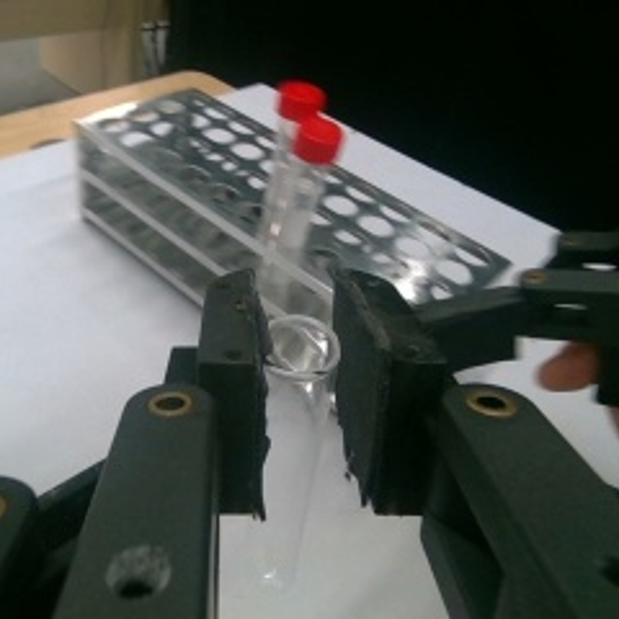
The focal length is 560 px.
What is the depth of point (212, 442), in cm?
6.7
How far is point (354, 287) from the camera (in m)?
0.11
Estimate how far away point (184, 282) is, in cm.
33.4
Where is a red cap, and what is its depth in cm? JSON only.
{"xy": [318, 140], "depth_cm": 22.9}
